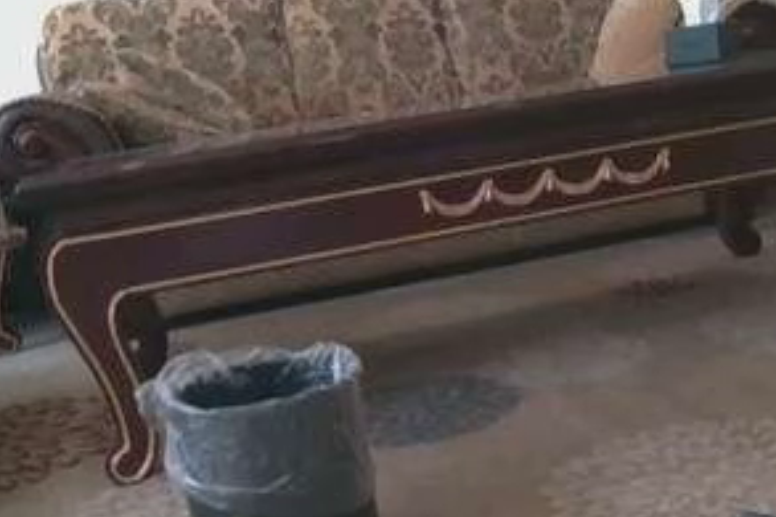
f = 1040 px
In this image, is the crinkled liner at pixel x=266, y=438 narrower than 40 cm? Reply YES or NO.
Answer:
YES.
